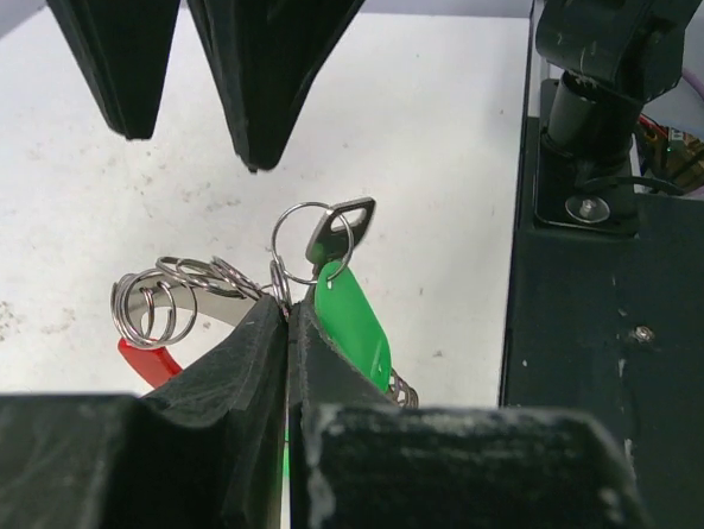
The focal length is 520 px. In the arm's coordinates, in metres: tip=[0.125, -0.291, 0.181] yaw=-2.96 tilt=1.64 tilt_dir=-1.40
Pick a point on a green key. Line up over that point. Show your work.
Green key: pixel (368, 341)
Spot straight below the gripper: (327, 501)
Gap right in the image ≈ 0.023 m
Gap up in the image ≈ 0.000 m
Image right, in the arm's axes = (cos(yaw), sin(yaw)) = (cos(-2.96), sin(-2.96)) = (-0.984, -0.181)
Image up, in the arm's axes = (-sin(yaw), cos(yaw)) = (0.181, -0.984)
Move = gap right × image right + gap up × image up = 0.023 × (-0.984, -0.181) + 0.000 × (0.181, -0.984) = (-0.023, -0.004) m
Goal = tip + move = (0.125, -0.291) + (-0.023, -0.004) = (0.102, -0.295) m
Distance to move = √((-0.023)² + (-0.004)²) = 0.023 m
Lined up before the move (within 0.02 m)? 0.023 ≥ 0.02, so no
